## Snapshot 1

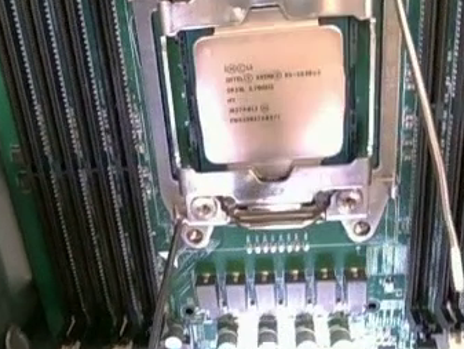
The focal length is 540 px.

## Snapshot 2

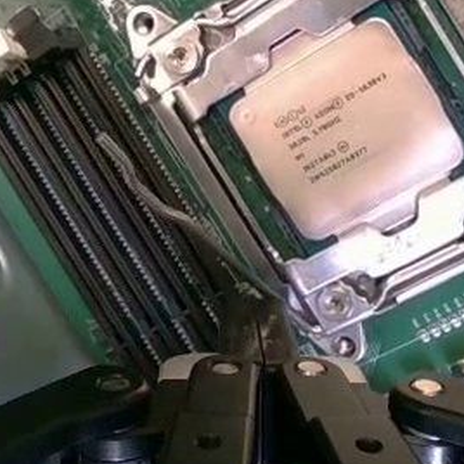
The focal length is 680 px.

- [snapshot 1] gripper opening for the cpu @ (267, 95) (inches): 1.7
